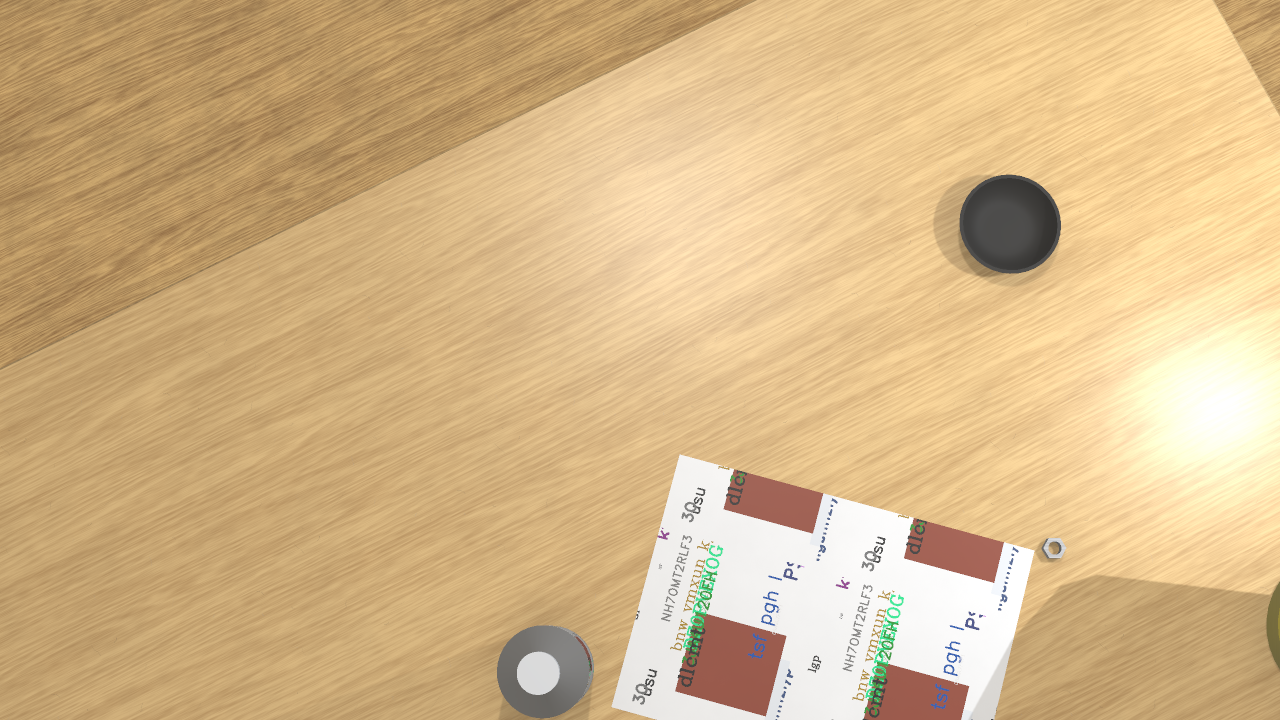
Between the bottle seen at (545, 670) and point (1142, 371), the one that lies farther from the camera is point (1142, 371).
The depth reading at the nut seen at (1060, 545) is 4.7 feet.
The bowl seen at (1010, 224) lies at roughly 4.9 feet from the camera.
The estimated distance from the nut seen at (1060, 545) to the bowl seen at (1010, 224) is 0.9 feet.
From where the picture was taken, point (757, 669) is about 4.7 feet away.
